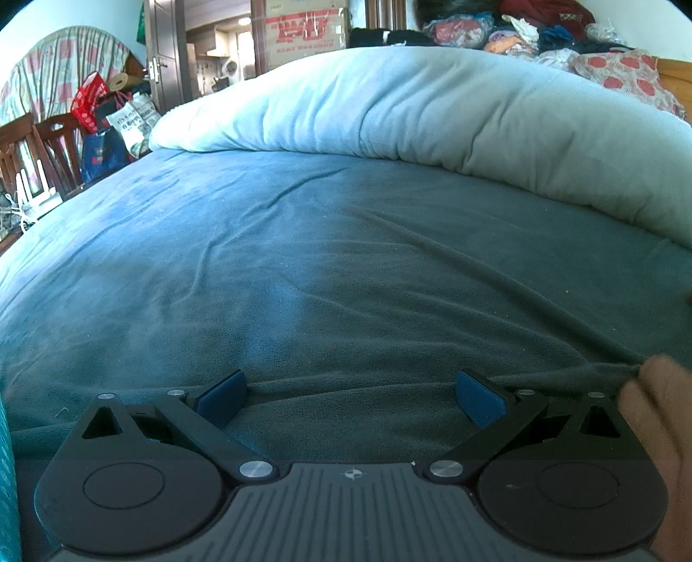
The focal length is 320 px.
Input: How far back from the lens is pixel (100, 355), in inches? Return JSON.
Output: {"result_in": 6.3}
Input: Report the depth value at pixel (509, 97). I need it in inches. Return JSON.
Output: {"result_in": 14.3}
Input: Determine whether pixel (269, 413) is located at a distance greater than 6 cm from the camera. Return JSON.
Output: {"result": true}
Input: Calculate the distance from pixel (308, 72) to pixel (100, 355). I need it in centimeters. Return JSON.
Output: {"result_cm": 51.1}
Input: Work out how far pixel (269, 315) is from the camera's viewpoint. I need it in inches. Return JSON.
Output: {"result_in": 7.5}
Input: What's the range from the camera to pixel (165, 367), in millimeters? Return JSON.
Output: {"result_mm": 155}
